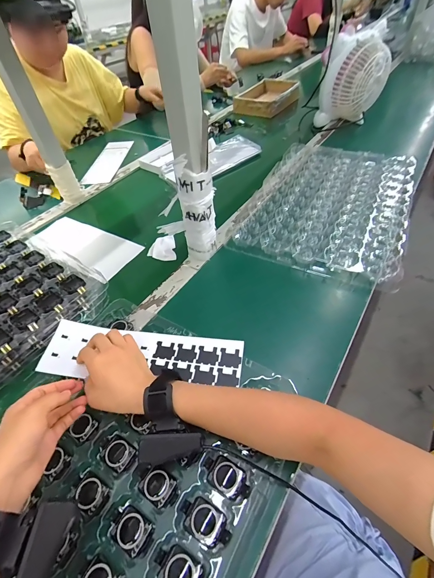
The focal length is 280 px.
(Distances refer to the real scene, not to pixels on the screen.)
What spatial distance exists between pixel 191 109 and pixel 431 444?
4.506 ft

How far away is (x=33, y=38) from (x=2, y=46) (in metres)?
0.380

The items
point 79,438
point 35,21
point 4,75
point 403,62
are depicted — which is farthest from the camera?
point 403,62

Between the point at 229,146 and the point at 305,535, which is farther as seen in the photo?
the point at 229,146

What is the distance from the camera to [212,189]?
489mm

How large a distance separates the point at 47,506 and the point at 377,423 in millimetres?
1259

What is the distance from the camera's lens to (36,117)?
612 millimetres

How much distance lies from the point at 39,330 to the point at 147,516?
31.3cm

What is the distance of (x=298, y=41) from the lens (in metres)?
1.511

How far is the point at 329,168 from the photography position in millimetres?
757

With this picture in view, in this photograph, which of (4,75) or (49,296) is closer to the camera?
(49,296)

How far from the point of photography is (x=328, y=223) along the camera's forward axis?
1.984ft

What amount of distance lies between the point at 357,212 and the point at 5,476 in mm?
719

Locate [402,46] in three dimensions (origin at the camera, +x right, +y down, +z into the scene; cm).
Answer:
(88.8, -116.3, 134.9)

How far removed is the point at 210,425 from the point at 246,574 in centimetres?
13.8

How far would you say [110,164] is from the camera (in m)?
0.899

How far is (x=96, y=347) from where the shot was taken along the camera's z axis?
0.386 metres

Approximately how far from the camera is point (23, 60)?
82.6cm

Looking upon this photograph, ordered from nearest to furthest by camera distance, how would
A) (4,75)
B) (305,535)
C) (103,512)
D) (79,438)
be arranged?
(103,512)
(79,438)
(305,535)
(4,75)

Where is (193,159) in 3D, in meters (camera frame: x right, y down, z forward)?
(-0.036, -0.196, 0.426)

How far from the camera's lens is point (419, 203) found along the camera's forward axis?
2224 millimetres

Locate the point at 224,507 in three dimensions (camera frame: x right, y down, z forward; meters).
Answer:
(0.008, 0.240, 0.309)
